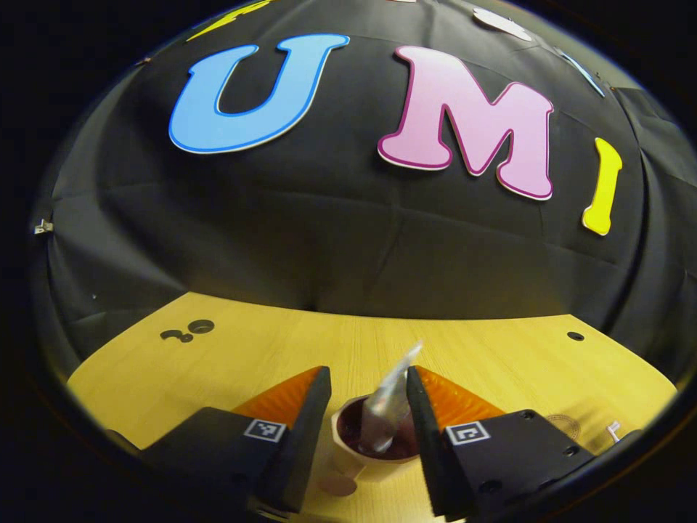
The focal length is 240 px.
Report the depth value at the spot at (296,237). (Unit: mm) A rough figure will do.
Answer: Around 373 millimeters.
How far away does the spot at (343,347) sit from the point where this was shot (mm)? A rough figure will do.
Answer: Around 351 millimeters.
In this picture, how far from the camera is the spot at (484,188) (mm)? A rough figure will do.
Answer: Around 316 millimeters.
Checking: how far is the spot at (484,188) from the spot at (289,147) (mm)? A rough figure will do.
Answer: Around 317 millimeters.
